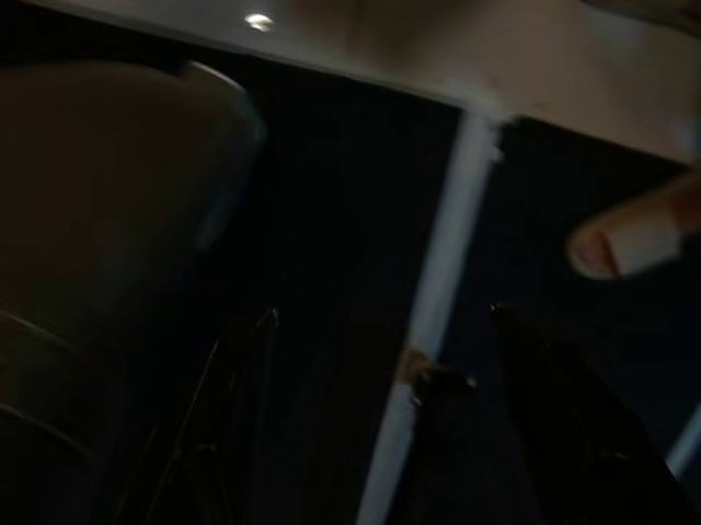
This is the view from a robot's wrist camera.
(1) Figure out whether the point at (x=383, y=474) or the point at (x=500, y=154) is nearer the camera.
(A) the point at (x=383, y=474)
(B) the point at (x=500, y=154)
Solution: B
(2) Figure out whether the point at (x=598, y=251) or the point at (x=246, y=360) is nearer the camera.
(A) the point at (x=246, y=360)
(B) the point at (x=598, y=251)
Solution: A
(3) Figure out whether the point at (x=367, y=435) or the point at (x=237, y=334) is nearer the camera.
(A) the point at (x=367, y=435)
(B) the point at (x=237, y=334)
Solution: B
